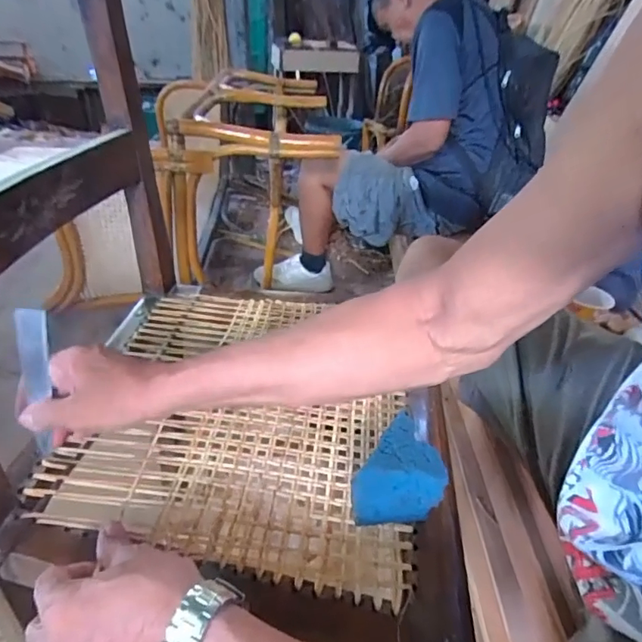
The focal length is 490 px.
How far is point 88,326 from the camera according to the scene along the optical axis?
1.363 metres

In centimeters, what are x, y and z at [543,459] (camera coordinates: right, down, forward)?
(24.7, 15.4, 55.0)

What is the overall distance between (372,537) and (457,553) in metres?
0.067

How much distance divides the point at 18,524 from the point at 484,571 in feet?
1.937

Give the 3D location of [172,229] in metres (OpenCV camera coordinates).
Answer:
(-0.357, -0.222, 1.194)

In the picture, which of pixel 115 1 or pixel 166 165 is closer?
pixel 115 1

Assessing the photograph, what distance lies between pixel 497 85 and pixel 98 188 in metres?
0.947

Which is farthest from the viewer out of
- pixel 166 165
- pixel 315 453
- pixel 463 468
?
pixel 166 165

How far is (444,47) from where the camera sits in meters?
1.079

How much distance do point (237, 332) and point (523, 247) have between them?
0.406 meters

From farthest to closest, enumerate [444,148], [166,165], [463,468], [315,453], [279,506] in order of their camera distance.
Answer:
[444,148]
[166,165]
[463,468]
[315,453]
[279,506]

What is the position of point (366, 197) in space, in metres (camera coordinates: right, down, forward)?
(0.117, -0.317, 1.265)

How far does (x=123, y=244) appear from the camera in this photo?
1.169m

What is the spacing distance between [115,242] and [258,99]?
2.033 ft

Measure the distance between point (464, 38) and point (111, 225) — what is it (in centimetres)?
88.7

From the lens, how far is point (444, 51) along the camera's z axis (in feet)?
3.543

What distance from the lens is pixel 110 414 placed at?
0.395 m

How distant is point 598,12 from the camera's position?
1.534m

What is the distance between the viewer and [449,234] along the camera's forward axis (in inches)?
50.20

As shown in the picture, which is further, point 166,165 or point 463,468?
point 166,165

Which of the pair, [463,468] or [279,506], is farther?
[463,468]

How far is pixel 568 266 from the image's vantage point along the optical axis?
291 mm

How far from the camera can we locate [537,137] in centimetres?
124.2
